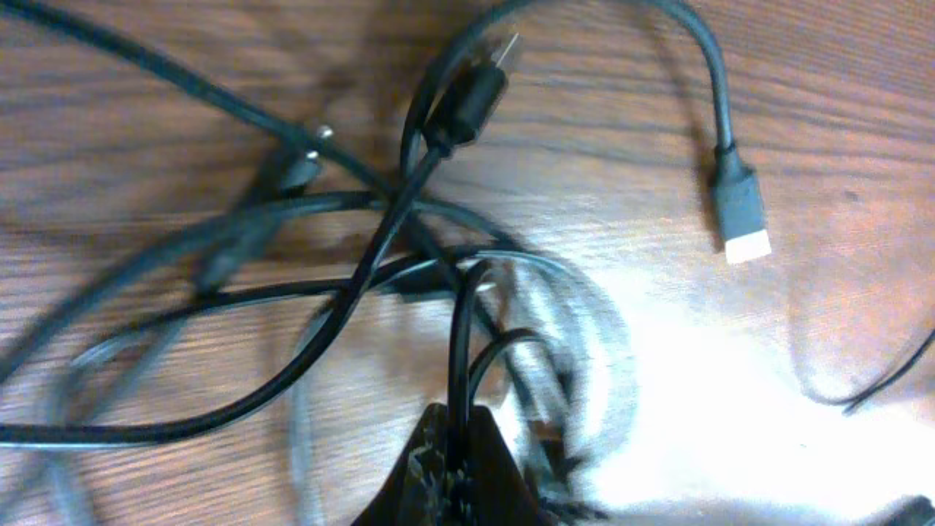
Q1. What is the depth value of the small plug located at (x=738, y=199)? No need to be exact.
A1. around 0.17 meters

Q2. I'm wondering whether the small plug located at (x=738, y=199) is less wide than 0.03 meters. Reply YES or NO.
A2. YES

